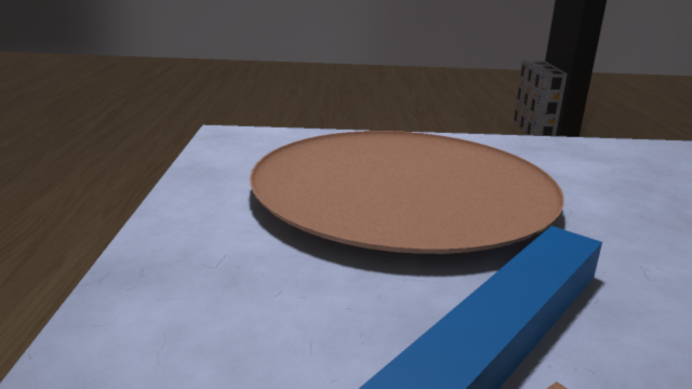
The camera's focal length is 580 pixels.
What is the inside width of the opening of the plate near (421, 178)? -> Approx. 23.6cm.
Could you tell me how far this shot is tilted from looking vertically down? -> Approx. 67 deg.
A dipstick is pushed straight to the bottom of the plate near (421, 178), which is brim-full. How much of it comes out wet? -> Approx. 1.3cm.
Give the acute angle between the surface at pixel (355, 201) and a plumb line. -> Approx. 90 deg.
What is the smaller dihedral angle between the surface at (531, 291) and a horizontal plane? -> Approx. 0 deg.
